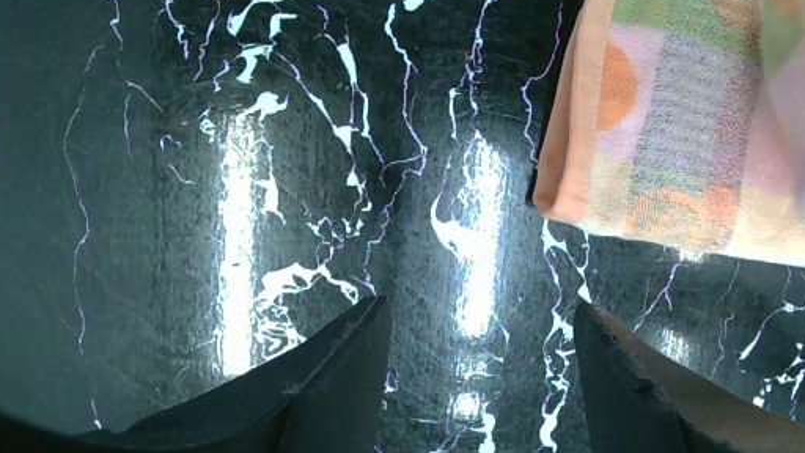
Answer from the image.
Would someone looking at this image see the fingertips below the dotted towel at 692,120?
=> Yes.
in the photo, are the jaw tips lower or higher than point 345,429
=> Higher.
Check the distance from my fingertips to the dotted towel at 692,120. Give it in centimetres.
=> Approximately 18.5 cm.
